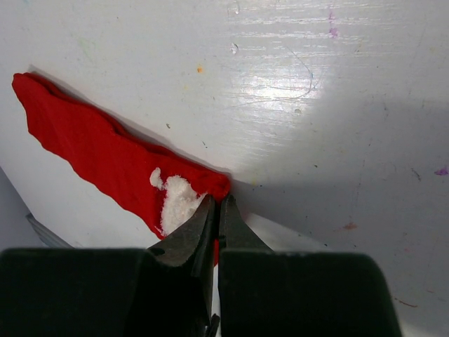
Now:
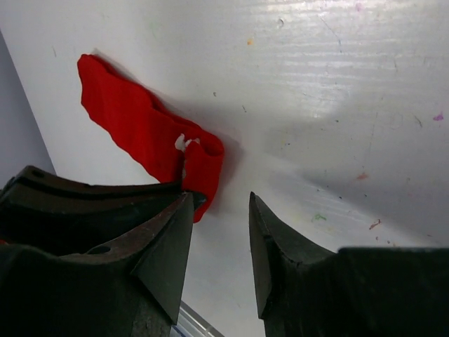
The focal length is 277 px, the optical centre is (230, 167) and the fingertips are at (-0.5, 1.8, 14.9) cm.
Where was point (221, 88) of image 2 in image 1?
[174, 120]
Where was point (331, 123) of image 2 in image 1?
[309, 168]
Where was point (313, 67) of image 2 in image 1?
[281, 103]
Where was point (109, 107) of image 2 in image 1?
[62, 134]
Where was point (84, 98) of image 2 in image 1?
[31, 125]
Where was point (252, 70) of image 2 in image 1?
[208, 102]
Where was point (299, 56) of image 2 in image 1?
[261, 89]
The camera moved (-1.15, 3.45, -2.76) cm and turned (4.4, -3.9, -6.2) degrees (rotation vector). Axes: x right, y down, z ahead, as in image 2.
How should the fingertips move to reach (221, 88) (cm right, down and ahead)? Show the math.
In image 1: (174, 120)
Lens distortion: small
Corrected for the turn = (174, 120) rotated by (-4.4, 3.9, 6.2) degrees = (198, 137)
Disparity in y = 137 − 88 = 49 px
Pixels from centre = 137 − 167 = -30 px
Depth = (focal length × move down − pixels from centre × move ahead) ÷ disparity = (277 × 3.45 − (-30) × (-2.76)) ÷ 49 = (955.65 − 82.8) ÷ 49 = 872.85 ÷ 49 = 17.8 cm
Right of the camera = (x − centre x) × depth ÷ focal length = (221 − 230) × 17.8 ÷ 277 = -0.6 cm
Down from the camera = (y − centre y) × depth ÷ focal length = (88 − 167) × 17.8 ÷ 277 = -5.1 cm
Offset = (right, down, depth) − fingertips = (-0.6, -5.1, 17.8) − (-0.5, 1.8, 14.9) = (-0.1, -6.9, 2.9) cm
If I closed now, would that point be between the fingertips? no
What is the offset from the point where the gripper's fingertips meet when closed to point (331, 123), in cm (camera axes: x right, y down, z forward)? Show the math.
In image 1: (309, 168)
Lens distortion: small
Corrected for the turn = (309, 168) rotated by (-4.4, 3.9, 6.2) degrees = (328, 199)
Disparity in y = 199 − 123 = 76 px
Pixels from centre = 199 − 167 = 32 px
Depth = (focal length × move down − pixels from centre × move ahead) ÷ disparity = (277 × 3.45 − 32 × (-2.76)) ÷ 76 = (955.65 − (-88.32)) ÷ 76 = 1043.97 ÷ 76 = 13.7 cm
Right of the camera = (x − centre x) × depth ÷ focal length = (331 − 230) × 13.7 ÷ 277 = 5.0 cm
Down from the camera = (y − centre y) × depth ÷ focal length = (123 − 167) × 13.7 ÷ 277 = -2.2 cm
Offset = (right, down, depth) − fingertips = (5.0, -2.2, 13.7) − (-0.5, 1.8, 14.9) = (5.5, -4.0, -1.2) cm
If I closed now, would that point be between the fingertips? no
